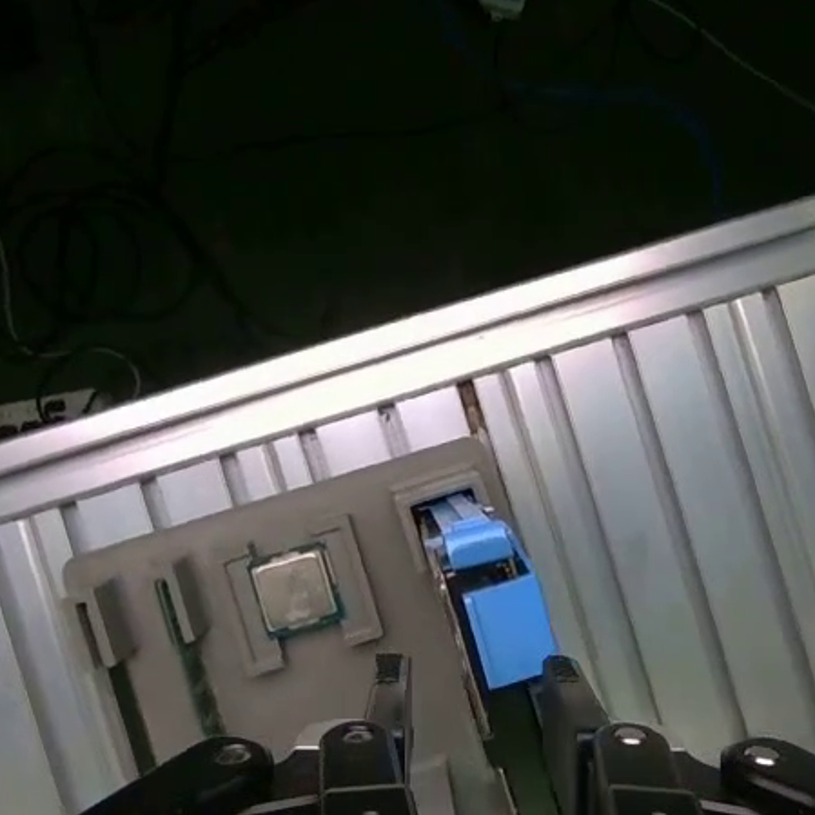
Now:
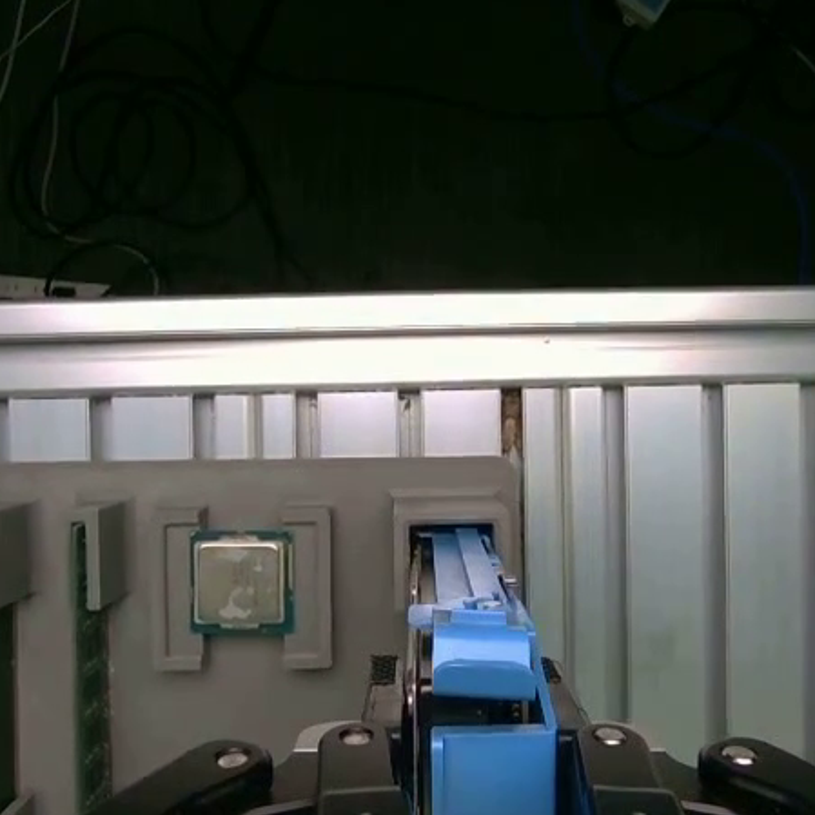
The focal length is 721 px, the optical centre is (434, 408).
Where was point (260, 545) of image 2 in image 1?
[302, 557]
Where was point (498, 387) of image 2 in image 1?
[453, 384]
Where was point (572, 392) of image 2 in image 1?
[512, 371]
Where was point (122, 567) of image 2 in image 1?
[201, 604]
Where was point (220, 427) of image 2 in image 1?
[247, 475]
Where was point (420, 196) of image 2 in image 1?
[354, 228]
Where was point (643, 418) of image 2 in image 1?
[572, 375]
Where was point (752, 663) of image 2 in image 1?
[712, 542]
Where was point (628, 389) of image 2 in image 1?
[554, 356]
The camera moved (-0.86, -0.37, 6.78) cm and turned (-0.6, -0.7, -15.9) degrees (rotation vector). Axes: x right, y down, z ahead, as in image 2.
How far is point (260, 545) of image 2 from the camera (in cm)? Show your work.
Match in image 1: (302, 557)
Lens distortion: small
With the camera's turn undone = (302, 557) rotated by (0.6, 0.7, 15.9) degrees = (277, 508)
Parallax in y = 508 - 545 = -37 px
Pixels from centre = 508 - 408 = 100 px
Depth = (focal length · move down - pixels from centre · move ahead) / parallax = (721 · (-0.37) - 100 · 6.78) / (-37) = (-266.77 - 678) / (-37) = -944.77 / (-37) = 25.5 cm
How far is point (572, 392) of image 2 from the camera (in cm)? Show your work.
Match in image 1: (512, 371)
Lens distortion: small
With the camera's turn undone = (512, 371) rotated by (0.6, 0.7, 15.9) degrees = (529, 388)
Parallax in x = 529 - 572 = -43 px
Pixels from centre = 529 - 434 = 95 px
Depth = (focal length · move right - pixels from centre · move ahead) / parallax = (721 · (-0.86) - 95 · 6.78) / (-43) = (-620.06 - 644.1) / (-43) = -1264.16 / (-43) = 29.4 cm
